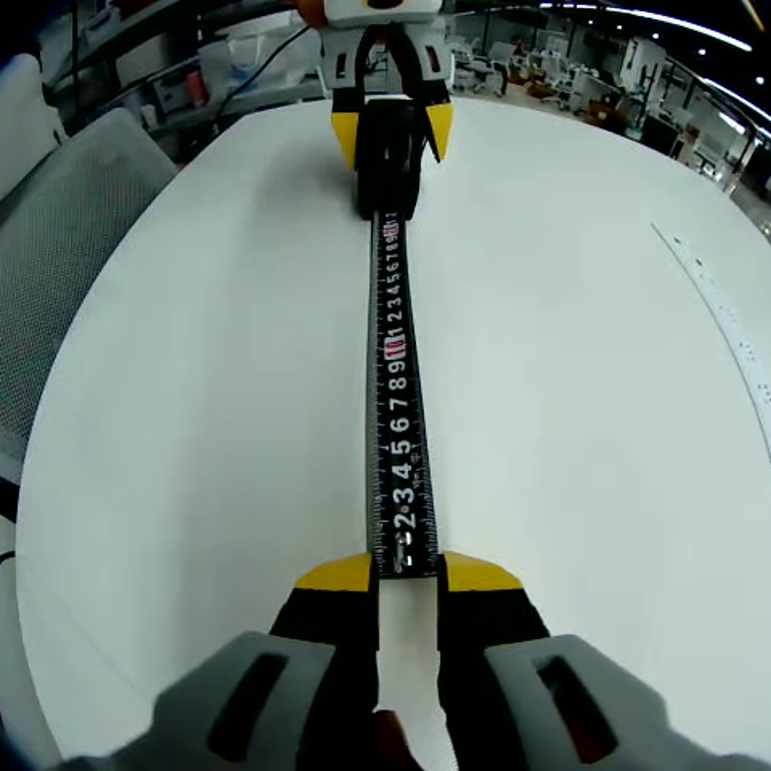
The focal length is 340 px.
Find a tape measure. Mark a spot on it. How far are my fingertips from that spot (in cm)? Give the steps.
Where the fingertips would meet: at (424, 550), depth ≈ 12.5 cm
Tape measure: at (402, 521), depth ≈ 11.8 cm
Forward = object depth − fingertip depth = 11.8 − 12.5 = -0.7 cm
Right of the fingertips ≈ -0.8 cm
Down from the fingertips ≈ -1.6 cm
Total distance = √(forward² + right² + down²) = √((-0.7)² + (-0.8)² + (-1.6)²) = 1.9 cm
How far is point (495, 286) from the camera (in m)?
0.198
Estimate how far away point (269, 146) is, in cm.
31.1
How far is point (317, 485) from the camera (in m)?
0.139
